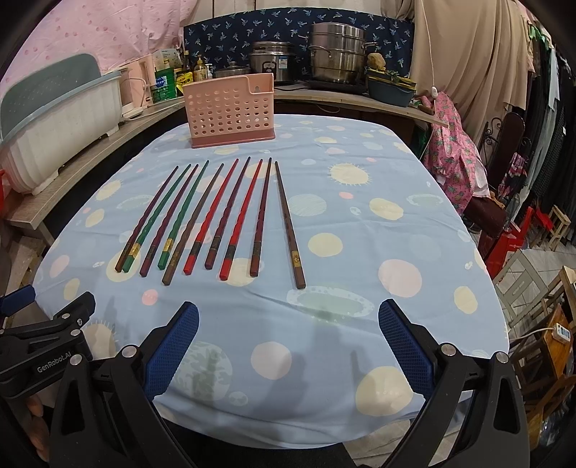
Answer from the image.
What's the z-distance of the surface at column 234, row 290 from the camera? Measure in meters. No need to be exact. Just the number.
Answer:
0.19
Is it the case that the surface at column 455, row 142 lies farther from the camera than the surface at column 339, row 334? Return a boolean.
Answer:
True
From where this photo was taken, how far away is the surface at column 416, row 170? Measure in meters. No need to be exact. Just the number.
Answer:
0.36
